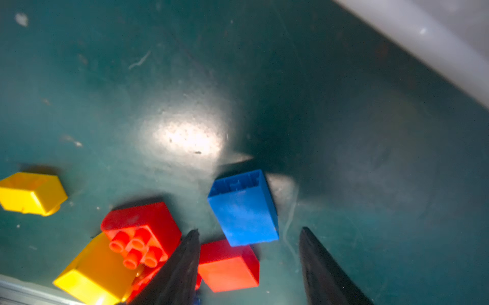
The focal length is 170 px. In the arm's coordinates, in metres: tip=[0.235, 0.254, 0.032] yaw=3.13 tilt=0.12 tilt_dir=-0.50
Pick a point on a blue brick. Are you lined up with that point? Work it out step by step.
Blue brick: at (243, 209)
Spot straight below the gripper: (245, 233)
Gap right in the image ≈ -0.001 m
Gap up in the image ≈ 0.017 m
Image right, in the arm's axes = (cos(yaw), sin(yaw)) = (cos(3.13), sin(3.13)) = (-1.000, 0.012)
Image up, in the arm's axes = (-sin(yaw), cos(yaw)) = (-0.012, -1.000)
Move = gap right · image right + gap up · image up = -0.001 · (-1.000, 0.012) + 0.017 · (-0.012, -1.000) = (0.001, -0.017) m
Target = tip + move = (0.235, 0.254) + (0.001, -0.017) = (0.236, 0.237) m
Distance to move = √(0.001² + (-0.017)²) = 0.017 m
Lined up (within 0.02 m)? 0.017 < 0.02, so yes
